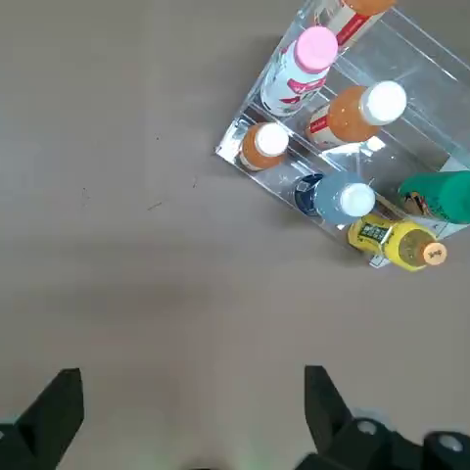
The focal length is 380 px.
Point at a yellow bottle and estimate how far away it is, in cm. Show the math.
Pixel: (410, 247)
Endpoints: (390, 259), (407, 221)
Size in pixels = √((407 - 390)² + (259 - 221)²) = 42 px
Real size ≈ 5.8 cm
Distance = focal length × real size / size in pixels = 380 × 5.8 / 42 = 52.5 cm
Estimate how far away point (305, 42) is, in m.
0.35
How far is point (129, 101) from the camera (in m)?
0.64
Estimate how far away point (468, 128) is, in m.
0.47
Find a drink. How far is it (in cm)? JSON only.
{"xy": [356, 113], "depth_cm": 38.4}
